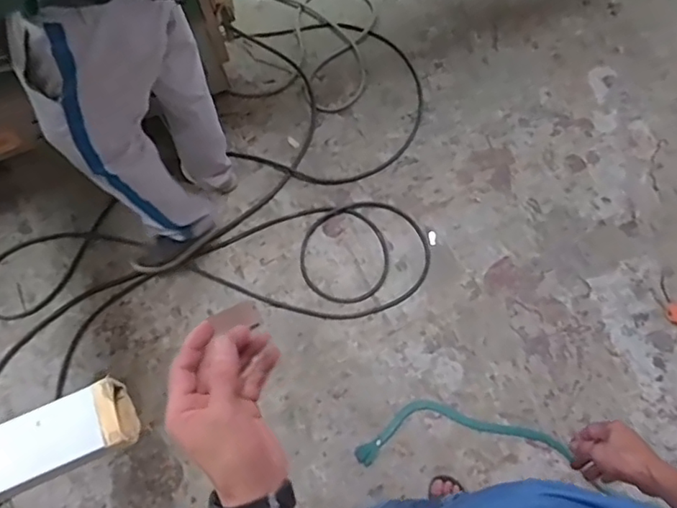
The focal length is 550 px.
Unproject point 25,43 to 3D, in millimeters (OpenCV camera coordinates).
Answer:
(-509, -343, 905)

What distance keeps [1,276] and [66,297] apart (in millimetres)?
189

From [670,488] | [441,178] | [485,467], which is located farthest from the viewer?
[441,178]

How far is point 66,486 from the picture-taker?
4.472 feet

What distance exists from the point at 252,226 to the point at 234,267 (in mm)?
137

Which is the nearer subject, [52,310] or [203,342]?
[203,342]

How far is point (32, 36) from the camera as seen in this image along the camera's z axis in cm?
88.9

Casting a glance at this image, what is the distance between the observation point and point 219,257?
62.33 inches

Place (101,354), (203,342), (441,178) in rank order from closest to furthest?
(203,342), (101,354), (441,178)

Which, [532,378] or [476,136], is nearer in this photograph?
[532,378]

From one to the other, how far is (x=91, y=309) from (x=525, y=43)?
5.099 ft

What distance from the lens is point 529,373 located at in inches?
55.84

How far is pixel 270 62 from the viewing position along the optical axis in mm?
1742

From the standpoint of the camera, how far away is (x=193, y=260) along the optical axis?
157.1 centimetres

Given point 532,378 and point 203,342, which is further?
point 532,378

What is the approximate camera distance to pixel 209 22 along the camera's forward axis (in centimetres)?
145.5

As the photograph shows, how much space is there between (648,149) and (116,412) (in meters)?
1.653

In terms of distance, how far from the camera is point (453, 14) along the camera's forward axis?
5.953 feet

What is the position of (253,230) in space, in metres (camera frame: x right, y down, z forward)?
(-0.249, -0.069, 1.618)

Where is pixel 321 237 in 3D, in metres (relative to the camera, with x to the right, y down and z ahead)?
(-0.049, -0.047, 1.578)

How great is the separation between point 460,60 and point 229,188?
84.2 centimetres

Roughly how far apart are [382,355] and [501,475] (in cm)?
41.0

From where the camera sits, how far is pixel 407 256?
1548 millimetres
